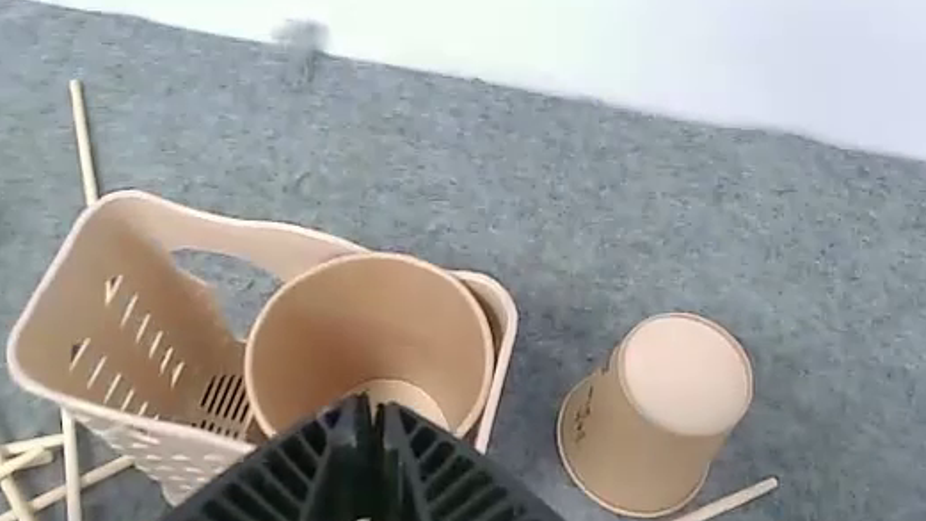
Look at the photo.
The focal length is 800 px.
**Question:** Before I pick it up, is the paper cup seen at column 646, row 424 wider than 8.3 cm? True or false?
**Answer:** false

